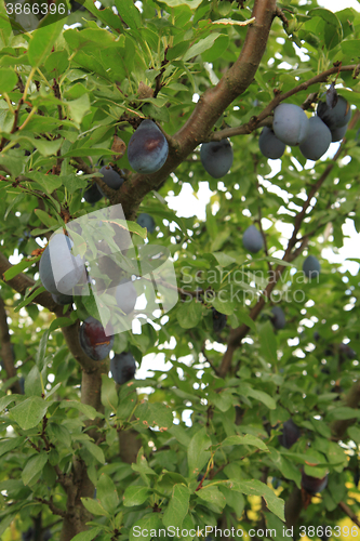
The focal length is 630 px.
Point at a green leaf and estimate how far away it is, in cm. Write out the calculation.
Position in the image: (198, 452)
Edge pixels: (192, 476), (203, 427)
Apparent span = √((203 - 192)² + (476 - 427)²) = 50 px
Physical span ≈ 4.4 cm
Distance = focal length · physical span / apparent span = 630 · 4.4 / 50 = 55.4 cm
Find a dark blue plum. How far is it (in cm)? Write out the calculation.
Position in the image: (60, 266)
Edge pixels: (60, 234), (60, 293)
Apparent span = 293 - 234 = 59 px
Physical span ≈ 4.6 cm
Distance = focal length · physical span / apparent span = 630 · 4.6 / 59 = 49.1 cm
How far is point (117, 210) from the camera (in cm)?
58.9
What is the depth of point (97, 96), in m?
0.48
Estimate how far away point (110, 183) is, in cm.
58.7
